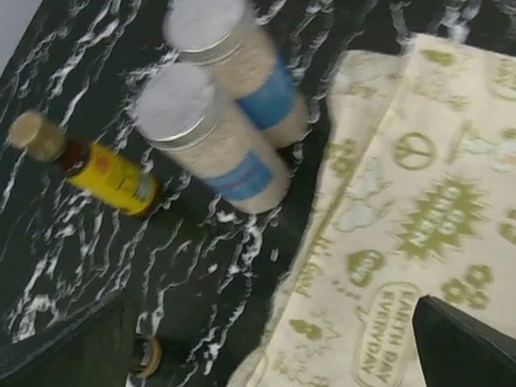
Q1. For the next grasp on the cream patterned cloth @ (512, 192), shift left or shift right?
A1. Right

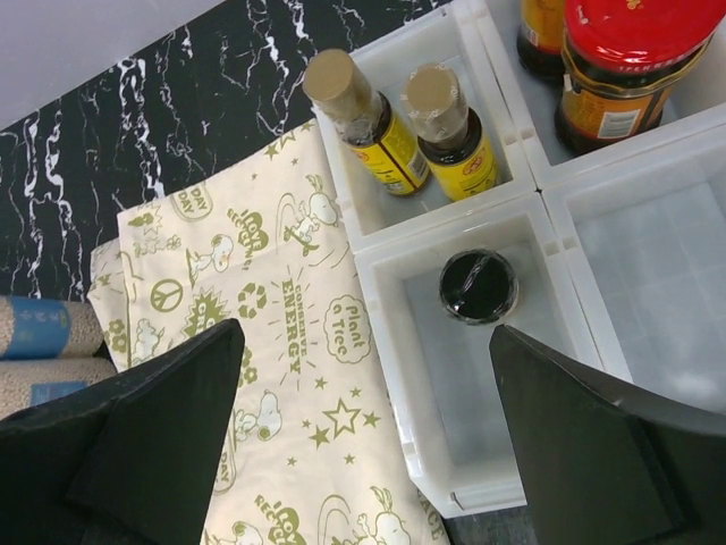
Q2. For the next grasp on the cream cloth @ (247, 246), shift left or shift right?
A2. Left

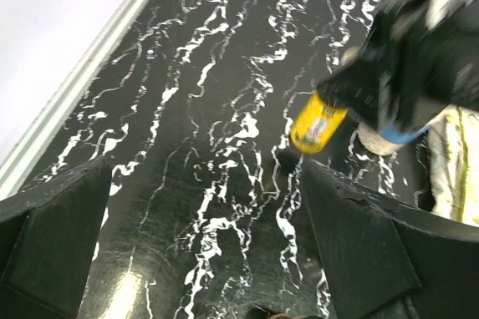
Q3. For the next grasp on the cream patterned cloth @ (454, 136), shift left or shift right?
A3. Right

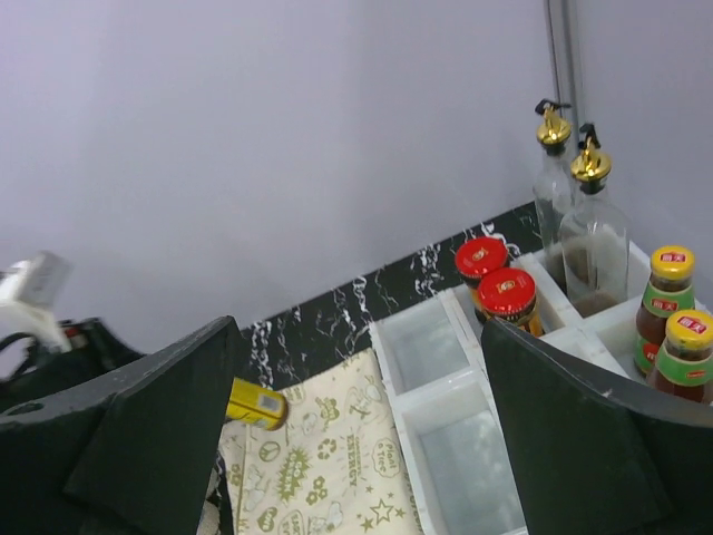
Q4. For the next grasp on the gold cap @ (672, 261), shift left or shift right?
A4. Right

